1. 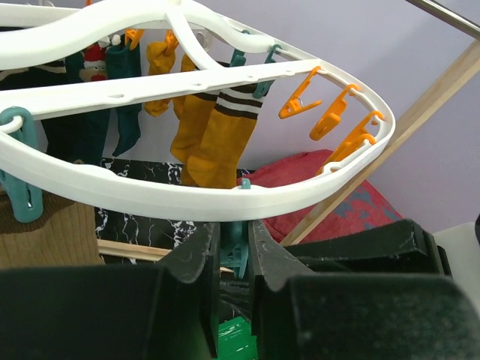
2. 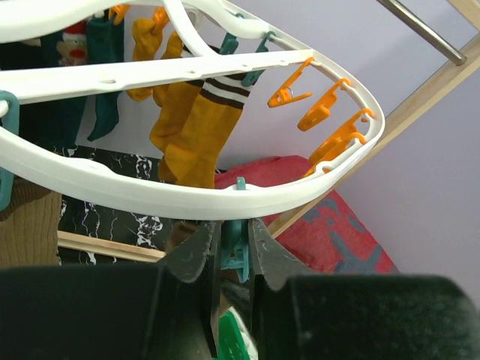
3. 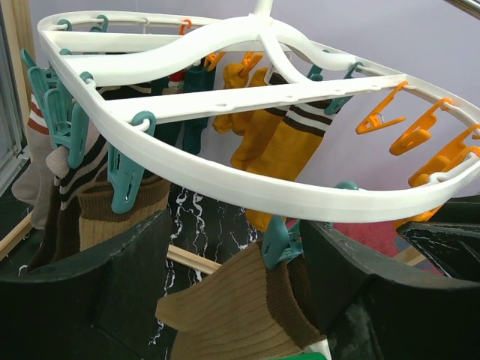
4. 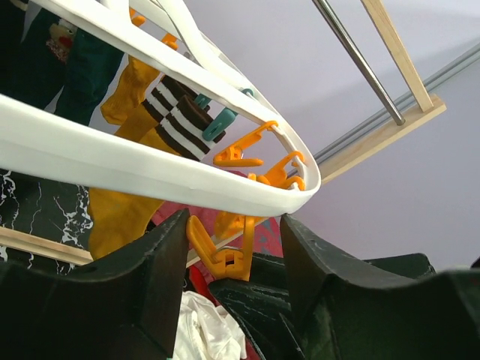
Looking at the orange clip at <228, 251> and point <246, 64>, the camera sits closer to the orange clip at <228, 251>.
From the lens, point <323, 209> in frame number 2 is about 72 cm away.
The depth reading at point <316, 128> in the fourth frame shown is 89 cm.
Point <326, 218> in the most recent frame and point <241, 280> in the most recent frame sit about 84 cm from each other.
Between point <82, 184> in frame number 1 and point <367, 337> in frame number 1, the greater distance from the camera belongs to point <82, 184> in frame number 1.
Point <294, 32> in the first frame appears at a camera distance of 59 cm.
